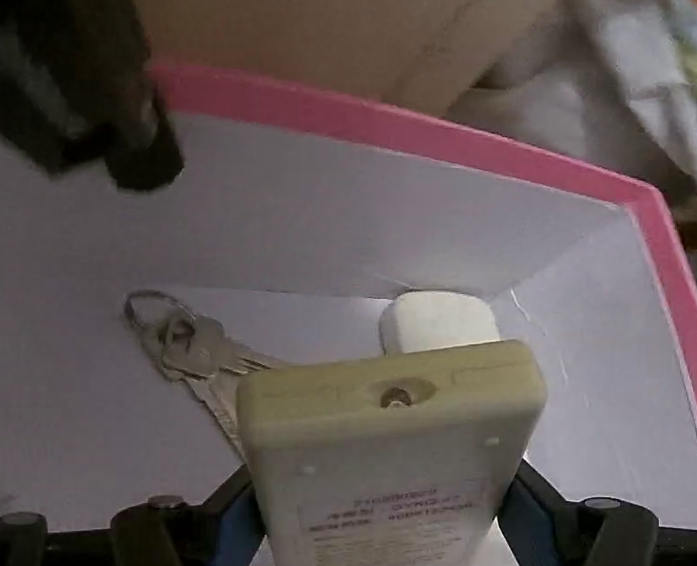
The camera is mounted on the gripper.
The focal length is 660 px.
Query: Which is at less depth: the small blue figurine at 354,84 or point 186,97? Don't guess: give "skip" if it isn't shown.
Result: skip
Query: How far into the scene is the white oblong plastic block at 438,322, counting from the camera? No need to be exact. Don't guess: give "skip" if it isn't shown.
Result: 28 cm
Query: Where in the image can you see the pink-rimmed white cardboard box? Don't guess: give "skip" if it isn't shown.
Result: 407,136
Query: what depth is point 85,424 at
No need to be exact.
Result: 20 cm
